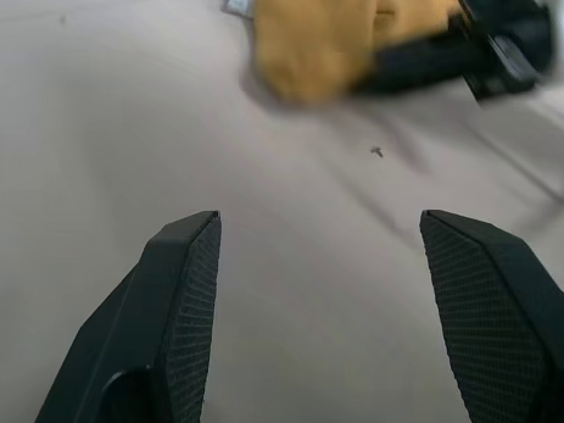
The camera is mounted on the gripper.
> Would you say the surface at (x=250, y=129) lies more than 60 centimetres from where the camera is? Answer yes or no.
No.
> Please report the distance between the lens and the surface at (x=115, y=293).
~7.1 centimetres.
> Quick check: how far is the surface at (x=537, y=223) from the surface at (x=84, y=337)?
~23.9 centimetres.
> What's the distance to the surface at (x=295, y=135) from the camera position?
~25.5 centimetres.
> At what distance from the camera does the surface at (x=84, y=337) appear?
~6.6 centimetres.
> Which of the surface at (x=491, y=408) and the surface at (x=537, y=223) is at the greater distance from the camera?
The surface at (x=537, y=223).
